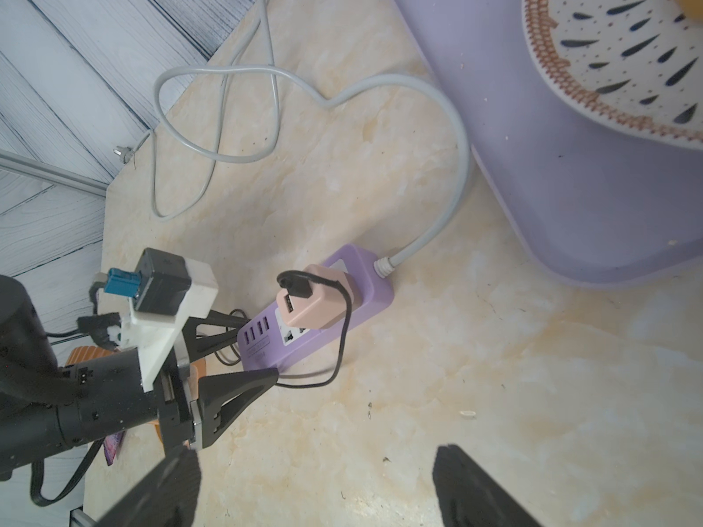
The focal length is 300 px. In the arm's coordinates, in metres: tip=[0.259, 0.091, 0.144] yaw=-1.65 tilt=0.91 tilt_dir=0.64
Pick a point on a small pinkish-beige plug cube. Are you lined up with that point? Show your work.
Small pinkish-beige plug cube: at (311, 303)
Where the gripper would land if lowered vertically: (446, 383)
Error right in the image ≈ -0.059 m
Error up in the image ≈ 0.046 m
Image right, in the arm's axes = (cos(yaw), sin(yaw)) = (cos(-1.65), sin(-1.65)) = (-0.079, -0.997)
Image up, in the arm's axes = (-sin(yaw), cos(yaw)) = (0.997, -0.079)
Move = error right × image right + error up × image up = -0.059 × (-0.079, -0.997) + 0.046 × (0.997, -0.079) = (0.051, 0.055) m
Goal = tip + move = (0.259, 0.091) + (0.051, 0.055) = (0.310, 0.146) m
Distance to move = √(0.051² + 0.055²) = 0.075 m
Lined up (within 0.02 m)? 0.075 ≥ 0.02, so no
